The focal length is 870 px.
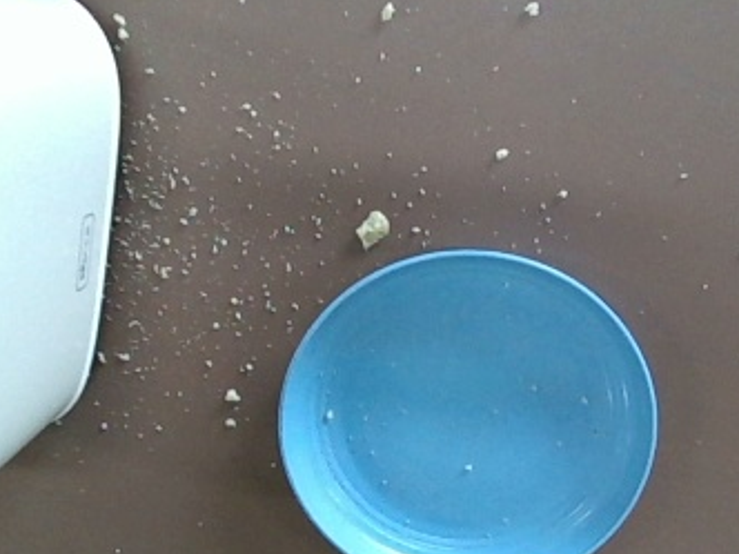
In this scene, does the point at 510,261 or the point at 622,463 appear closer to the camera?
the point at 510,261

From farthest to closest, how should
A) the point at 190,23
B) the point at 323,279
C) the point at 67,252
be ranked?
the point at 323,279 → the point at 190,23 → the point at 67,252

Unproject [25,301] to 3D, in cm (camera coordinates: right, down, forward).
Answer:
(-14.1, 1.1, 36.3)

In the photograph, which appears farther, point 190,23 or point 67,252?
point 190,23

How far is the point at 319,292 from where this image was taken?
1.494 feet

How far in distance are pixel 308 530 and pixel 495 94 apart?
263 millimetres

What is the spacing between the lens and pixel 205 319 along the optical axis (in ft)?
1.521

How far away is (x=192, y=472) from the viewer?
1.600 ft

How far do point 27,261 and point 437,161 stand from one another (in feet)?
0.640

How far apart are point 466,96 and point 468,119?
0.035 feet

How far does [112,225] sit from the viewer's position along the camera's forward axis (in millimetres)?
454

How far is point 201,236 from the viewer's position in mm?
452

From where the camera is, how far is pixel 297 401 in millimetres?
452

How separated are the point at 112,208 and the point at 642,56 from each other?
10.59 inches

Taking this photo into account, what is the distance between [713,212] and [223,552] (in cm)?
33.2

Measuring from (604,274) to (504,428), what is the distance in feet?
0.322

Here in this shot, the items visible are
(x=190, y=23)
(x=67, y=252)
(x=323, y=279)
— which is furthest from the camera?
(x=323, y=279)

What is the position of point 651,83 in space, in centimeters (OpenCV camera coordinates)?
(13.6, -9.3, 41.6)

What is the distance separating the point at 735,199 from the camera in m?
0.426

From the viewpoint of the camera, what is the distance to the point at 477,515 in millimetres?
474

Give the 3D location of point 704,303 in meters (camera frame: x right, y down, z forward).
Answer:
(0.175, 0.014, 0.441)

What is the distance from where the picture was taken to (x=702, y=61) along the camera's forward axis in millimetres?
412

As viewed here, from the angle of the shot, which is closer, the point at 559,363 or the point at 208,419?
the point at 559,363
